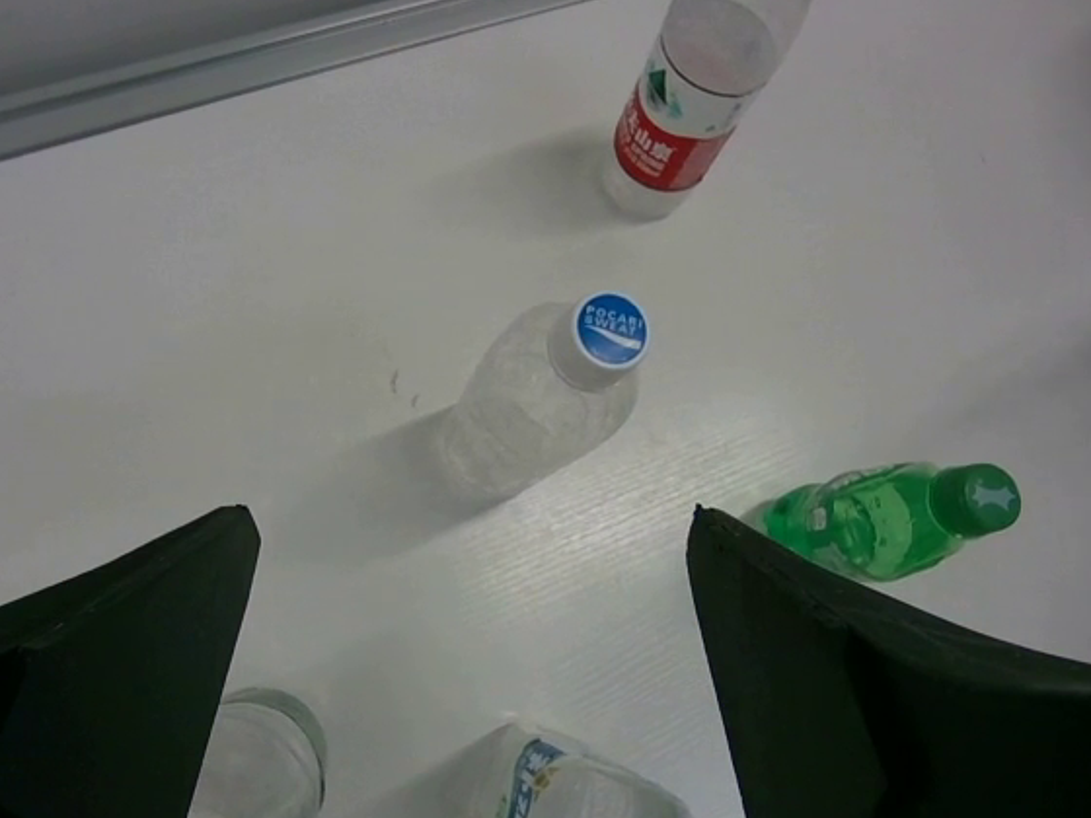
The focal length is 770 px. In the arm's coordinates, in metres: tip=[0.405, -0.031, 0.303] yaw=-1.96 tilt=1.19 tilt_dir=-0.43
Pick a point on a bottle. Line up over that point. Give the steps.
Bottle: at (735, 12)
Where the gripper would land: (428, 627)
Offset right in the image: about 0.133 m
Offset up in the image: about 0.265 m
Image right, in the arm's axes = (cos(yaw), sin(yaw)) = (cos(-1.96), sin(-1.96)) = (-0.379, -0.925)
Image up, in the arm's axes = (-sin(yaw), cos(yaw)) = (0.925, -0.379)
Move = offset right * image right + offset up * image up = 0.133 * (-0.379, -0.925) + 0.265 * (0.925, -0.379) = (0.195, -0.223) m
Goal = tip + move = (0.405, -0.031) + (0.195, -0.223) = (0.600, -0.254) m
Length of the move = sqrt(0.195^2 + (-0.223)^2) = 0.296 m
Already lined up (within 0.02 m)? 0.296 >= 0.02, so no
